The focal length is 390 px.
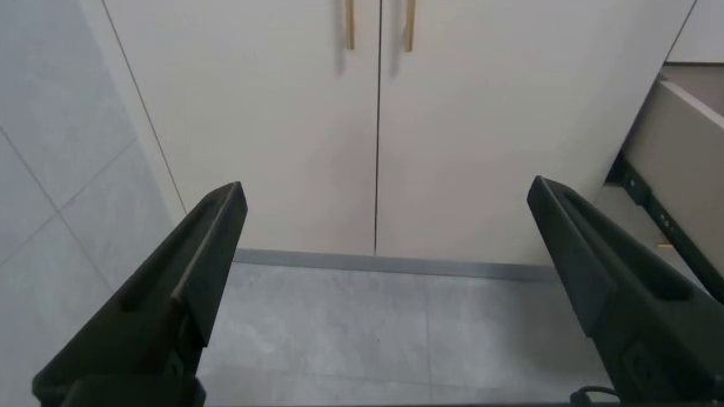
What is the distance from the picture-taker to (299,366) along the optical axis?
805 mm

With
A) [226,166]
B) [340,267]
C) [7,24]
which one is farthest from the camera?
[340,267]

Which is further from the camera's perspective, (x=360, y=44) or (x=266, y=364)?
(x=266, y=364)

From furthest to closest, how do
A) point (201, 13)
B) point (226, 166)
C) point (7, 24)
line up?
point (226, 166) > point (201, 13) > point (7, 24)

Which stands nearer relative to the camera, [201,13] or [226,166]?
[201,13]

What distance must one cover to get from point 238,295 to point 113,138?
0.463 m

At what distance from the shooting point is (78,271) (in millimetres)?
555

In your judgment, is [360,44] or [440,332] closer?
[360,44]

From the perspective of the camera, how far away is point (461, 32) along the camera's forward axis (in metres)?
0.546

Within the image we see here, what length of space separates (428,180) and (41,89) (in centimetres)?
59.6

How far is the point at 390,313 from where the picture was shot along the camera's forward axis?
0.893 meters

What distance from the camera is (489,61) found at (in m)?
0.572

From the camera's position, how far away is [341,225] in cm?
81.6

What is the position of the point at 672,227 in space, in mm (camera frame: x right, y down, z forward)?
(454, 35, 551)

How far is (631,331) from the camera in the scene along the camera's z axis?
8.0cm

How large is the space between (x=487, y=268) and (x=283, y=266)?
0.513 metres

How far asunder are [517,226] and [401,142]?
321mm

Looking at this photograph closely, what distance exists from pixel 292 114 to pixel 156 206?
34.3 cm

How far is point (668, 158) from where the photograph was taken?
1.842 feet

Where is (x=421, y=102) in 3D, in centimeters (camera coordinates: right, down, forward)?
(9.7, -16.3, 62.2)

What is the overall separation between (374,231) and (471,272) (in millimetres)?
303

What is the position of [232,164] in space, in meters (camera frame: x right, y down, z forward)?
(-0.243, -0.074, 0.719)

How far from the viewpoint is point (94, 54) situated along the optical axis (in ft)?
1.873
